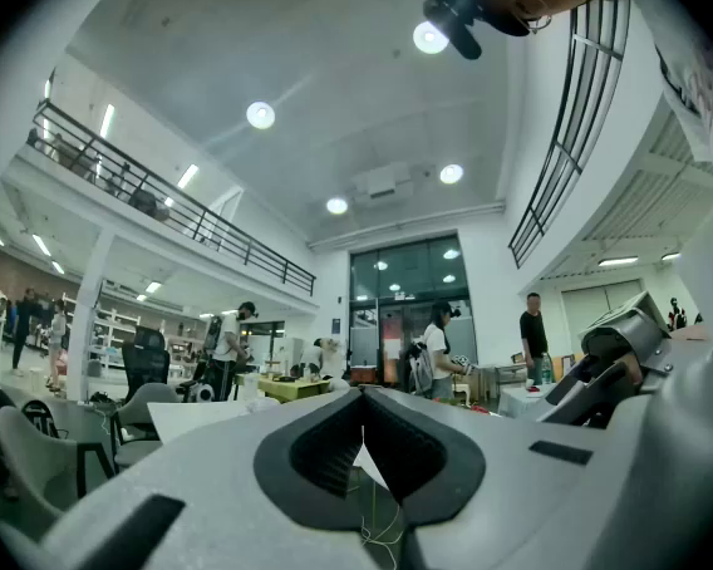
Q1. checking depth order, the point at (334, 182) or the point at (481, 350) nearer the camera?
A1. point at (481, 350)

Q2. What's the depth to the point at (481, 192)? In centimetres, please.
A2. 484

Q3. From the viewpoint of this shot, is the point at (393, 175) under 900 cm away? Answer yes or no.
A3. Yes

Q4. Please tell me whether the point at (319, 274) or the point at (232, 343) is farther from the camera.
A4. point at (319, 274)

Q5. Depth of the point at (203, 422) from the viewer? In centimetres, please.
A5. 57

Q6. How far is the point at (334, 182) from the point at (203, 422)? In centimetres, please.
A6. 556

